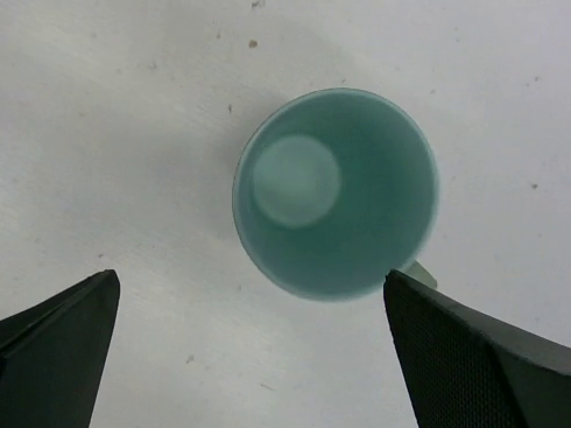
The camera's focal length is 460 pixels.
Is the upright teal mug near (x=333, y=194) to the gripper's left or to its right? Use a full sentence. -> In this image, the upright teal mug near (x=333, y=194) sits on the gripper's right.
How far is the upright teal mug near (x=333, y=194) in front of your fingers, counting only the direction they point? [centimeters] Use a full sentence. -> Looking down the gripper's axis, the fingertips are behind the upright teal mug near (x=333, y=194) by 12.3 centimeters.
